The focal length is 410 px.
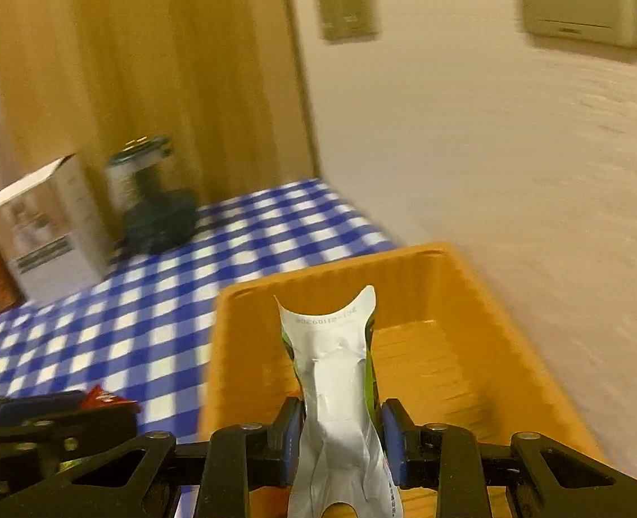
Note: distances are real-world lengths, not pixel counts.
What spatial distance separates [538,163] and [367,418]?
0.200 metres

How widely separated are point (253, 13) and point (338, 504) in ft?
2.292

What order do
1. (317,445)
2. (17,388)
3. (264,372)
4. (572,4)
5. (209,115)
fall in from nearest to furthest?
(317,445) → (572,4) → (264,372) → (17,388) → (209,115)

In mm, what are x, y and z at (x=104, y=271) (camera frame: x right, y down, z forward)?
(-336, 12, 602)

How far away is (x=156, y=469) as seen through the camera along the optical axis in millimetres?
70

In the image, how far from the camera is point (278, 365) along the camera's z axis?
1.185ft

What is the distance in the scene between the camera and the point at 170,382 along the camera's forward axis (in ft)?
1.215

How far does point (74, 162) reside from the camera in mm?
583

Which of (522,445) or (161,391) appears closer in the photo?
(522,445)

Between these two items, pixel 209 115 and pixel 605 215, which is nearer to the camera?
pixel 605 215

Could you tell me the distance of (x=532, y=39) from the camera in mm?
202

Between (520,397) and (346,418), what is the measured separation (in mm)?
159

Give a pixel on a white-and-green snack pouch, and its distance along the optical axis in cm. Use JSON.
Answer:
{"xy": [338, 369], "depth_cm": 14.3}

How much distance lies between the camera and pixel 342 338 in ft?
0.507

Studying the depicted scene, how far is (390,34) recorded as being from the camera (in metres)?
0.366

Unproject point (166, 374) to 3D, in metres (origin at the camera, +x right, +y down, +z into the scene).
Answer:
(-0.150, 0.109, 0.381)

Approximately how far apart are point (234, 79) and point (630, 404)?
68.1 cm

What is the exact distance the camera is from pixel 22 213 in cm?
49.4
